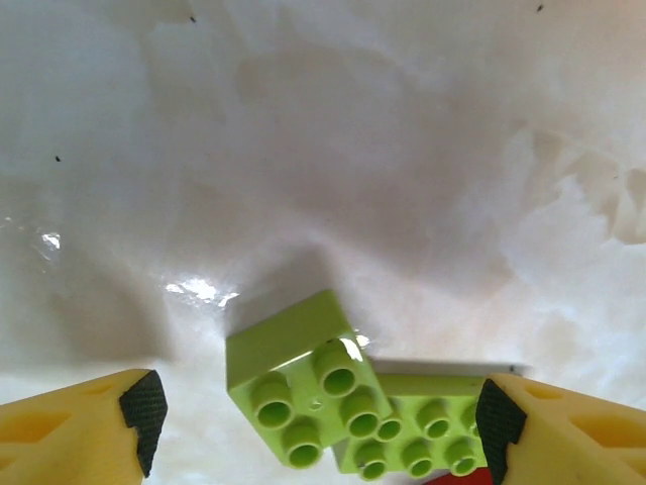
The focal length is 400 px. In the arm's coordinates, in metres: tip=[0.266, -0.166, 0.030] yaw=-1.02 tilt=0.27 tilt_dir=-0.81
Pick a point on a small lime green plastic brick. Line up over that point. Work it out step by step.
Small lime green plastic brick: pixel (301, 379)
Where the gripper would land: (318, 388)
Error right in the image ≈ -0.003 m
Error up in the image ≈ 0.001 m
Image right, in the arm's axes = (cos(yaw), sin(yaw)) = (cos(-1.02), sin(-1.02)) = (0.523, -0.852)
Image up, in the arm's axes = (-sin(yaw), cos(yaw)) = (0.852, 0.523)
Move = error right * image right + error up * image up = -0.003 * (0.523, -0.852) + 0.001 * (0.852, 0.523) = (-0.001, 0.003) m
Target = tip + move = (0.266, -0.166) + (-0.001, 0.003) = (0.265, -0.163) m
Length of the move = sqrt((-0.001)^2 + 0.003^2) = 0.003 m
Lined up before the move (within 0.02 m)? 0.003 < 0.02, so yes
